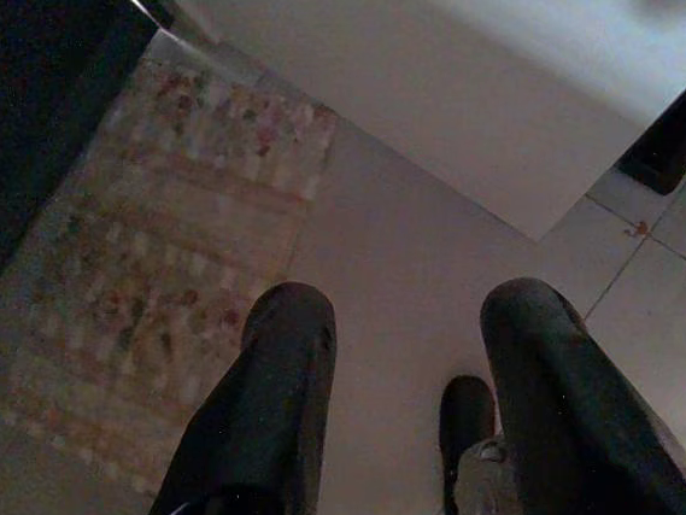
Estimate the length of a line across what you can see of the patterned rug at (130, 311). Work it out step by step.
Physical size ≈ 61.3 cm
Endpoints: (60, 446), (247, 88)
Apparent size = √((247 − 60)² + (446 − 88)²) = 404 px
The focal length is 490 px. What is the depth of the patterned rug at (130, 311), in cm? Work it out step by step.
Distance from the camera = focal length × physical size / apparent size = 490 × 61.3 / 404 = 74.3 cm
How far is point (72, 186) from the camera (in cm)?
77.5
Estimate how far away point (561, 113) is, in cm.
28.9
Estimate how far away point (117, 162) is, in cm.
76.1
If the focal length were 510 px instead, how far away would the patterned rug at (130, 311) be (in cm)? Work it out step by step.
Distance from the camera = focal length × physical size / apparent size = 510 × 61.3 / 404 = 77.4 cm
